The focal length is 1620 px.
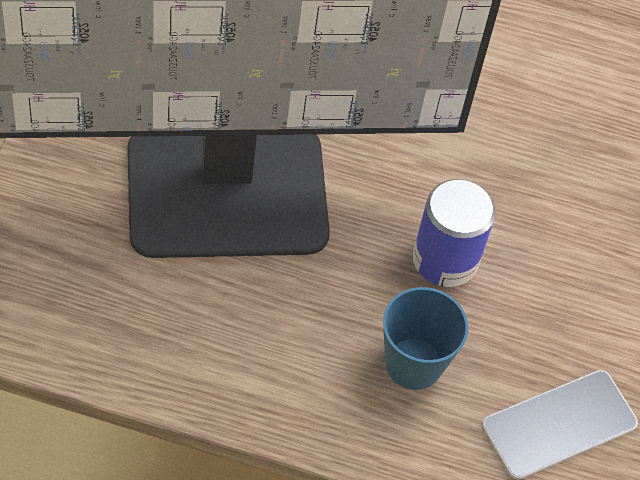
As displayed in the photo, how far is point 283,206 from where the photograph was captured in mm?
1803

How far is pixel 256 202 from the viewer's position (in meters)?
1.802

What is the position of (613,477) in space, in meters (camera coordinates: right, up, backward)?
(0.303, -0.245, -1.674)

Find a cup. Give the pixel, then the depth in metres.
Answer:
(422, 336), 1.729 metres

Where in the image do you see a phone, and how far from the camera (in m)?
(559, 424), 1.692 m

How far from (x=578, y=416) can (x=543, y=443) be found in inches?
2.02

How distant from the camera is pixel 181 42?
5.181 feet

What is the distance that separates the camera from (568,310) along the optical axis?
177.6cm

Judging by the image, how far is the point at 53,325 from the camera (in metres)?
1.708

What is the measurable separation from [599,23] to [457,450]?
2.030 ft

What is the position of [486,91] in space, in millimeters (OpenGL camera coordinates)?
(198, 177, -1928)

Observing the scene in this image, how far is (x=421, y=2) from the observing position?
5.108ft

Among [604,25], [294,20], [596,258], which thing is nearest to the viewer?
[294,20]

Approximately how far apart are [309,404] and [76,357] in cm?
24.8

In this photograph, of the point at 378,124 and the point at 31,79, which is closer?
the point at 31,79

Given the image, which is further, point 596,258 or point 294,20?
point 596,258

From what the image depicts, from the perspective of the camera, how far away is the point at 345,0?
154.5 centimetres

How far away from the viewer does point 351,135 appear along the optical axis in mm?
1876

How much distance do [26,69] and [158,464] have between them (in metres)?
1.091
